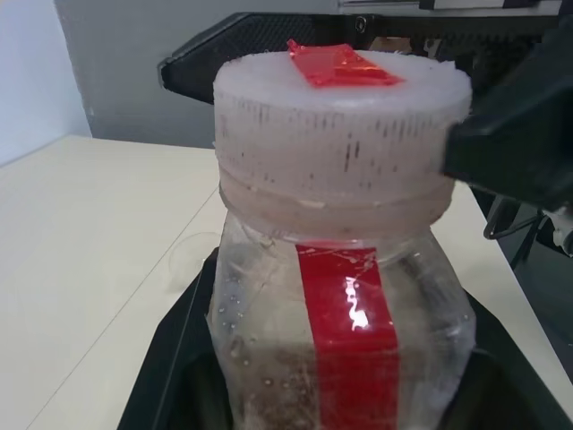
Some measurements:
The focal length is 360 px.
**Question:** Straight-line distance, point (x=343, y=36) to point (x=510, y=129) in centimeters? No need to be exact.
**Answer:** About 7 cm.

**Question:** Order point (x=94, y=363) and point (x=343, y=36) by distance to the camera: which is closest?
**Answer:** Point (x=343, y=36).

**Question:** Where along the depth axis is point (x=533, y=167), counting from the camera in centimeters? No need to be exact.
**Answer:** About 6 cm.

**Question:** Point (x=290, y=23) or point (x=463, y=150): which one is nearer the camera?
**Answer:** Point (x=463, y=150).

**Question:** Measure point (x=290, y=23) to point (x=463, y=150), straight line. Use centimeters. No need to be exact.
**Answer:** About 7 cm.

